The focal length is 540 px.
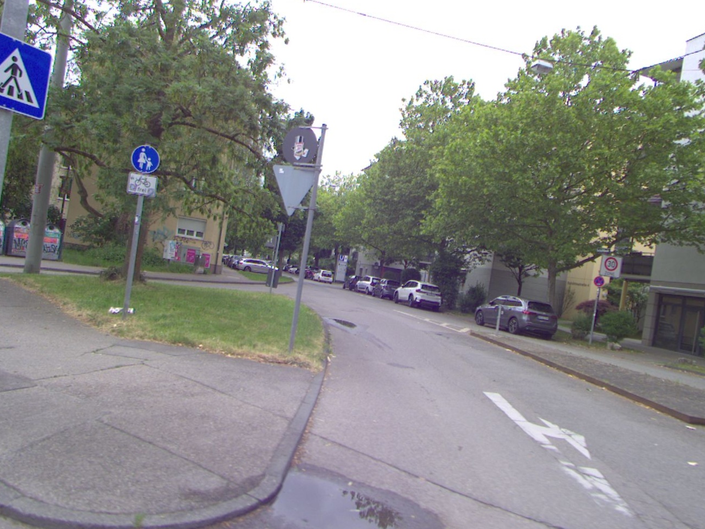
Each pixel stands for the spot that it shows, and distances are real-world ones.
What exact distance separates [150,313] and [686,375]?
15.4m

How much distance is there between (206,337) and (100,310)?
2633 mm

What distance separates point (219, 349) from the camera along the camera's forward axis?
25.7 feet

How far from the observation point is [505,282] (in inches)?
1689

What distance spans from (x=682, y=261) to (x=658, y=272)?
143 cm

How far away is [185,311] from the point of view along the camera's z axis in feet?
35.3

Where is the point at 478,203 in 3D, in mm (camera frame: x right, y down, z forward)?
(6666, -3089, 28387)

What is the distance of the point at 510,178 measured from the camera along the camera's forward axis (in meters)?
22.3

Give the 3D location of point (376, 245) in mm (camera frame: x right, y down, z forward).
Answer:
(2071, -1605, 47080)

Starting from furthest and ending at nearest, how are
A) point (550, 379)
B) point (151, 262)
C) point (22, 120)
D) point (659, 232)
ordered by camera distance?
1. point (151, 262)
2. point (659, 232)
3. point (550, 379)
4. point (22, 120)

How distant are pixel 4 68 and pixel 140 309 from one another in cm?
613

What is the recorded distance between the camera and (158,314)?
9902 millimetres

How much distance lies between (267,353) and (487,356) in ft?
22.9

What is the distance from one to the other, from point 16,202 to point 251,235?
77.0 feet

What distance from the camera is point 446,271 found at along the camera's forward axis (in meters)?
33.8

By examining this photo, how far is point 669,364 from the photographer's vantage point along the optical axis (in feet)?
64.3

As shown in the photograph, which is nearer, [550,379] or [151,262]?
[550,379]

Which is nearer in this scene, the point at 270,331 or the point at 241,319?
the point at 270,331

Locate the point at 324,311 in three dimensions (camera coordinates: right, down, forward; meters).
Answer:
(-1.08, 1.74, 20.61)

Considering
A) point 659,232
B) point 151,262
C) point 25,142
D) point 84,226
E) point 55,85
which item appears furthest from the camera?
point 84,226

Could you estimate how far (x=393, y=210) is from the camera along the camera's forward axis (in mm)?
35779

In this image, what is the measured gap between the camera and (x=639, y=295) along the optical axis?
3426 centimetres

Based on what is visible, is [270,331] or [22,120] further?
[270,331]
